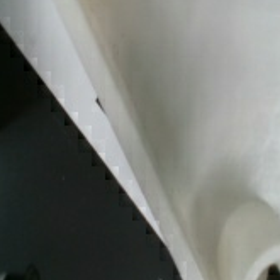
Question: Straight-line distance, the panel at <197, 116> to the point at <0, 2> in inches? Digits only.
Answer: 3.6

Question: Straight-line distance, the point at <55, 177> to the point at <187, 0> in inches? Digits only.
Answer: 3.0

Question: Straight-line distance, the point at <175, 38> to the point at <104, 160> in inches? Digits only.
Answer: 1.8

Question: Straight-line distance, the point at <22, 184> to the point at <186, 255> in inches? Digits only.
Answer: 3.1

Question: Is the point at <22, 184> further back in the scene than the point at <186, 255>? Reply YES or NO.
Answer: YES

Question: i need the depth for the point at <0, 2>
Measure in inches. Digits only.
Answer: 4.6

